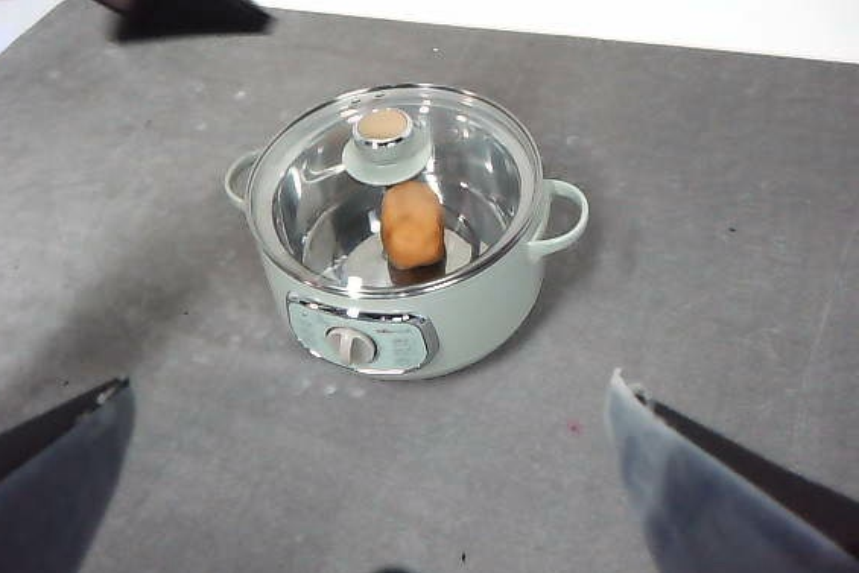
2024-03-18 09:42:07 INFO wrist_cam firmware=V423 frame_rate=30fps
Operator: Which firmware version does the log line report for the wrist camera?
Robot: Firmware V423
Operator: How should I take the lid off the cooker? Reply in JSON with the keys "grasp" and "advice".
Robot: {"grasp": "the round knob on top of the lid", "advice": "Grip the knob firmly and lift straight up, keeping the glass level so it doesn't knock against the rim."}
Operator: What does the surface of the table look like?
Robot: It is a mottled grey with a few small specks and marks on it.
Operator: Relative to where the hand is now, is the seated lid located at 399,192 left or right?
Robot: Right.
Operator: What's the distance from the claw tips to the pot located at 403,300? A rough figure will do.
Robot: 14 inches.
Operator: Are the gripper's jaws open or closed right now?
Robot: The gripper is open, with its two jaws spread well apart.
